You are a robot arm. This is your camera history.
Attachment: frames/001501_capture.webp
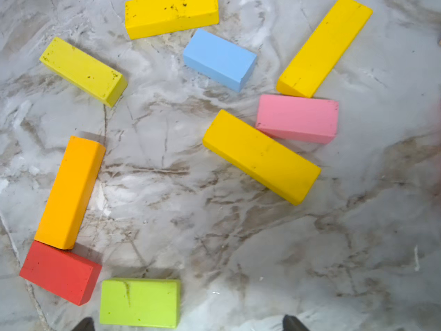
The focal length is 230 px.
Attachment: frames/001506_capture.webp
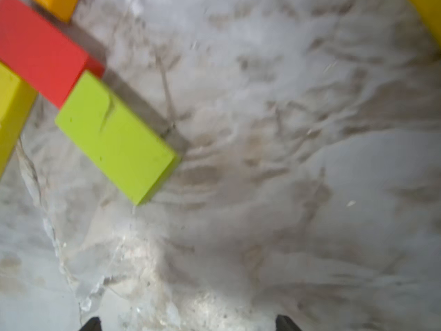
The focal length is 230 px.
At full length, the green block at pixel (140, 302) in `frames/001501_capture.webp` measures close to 2.4 inches.
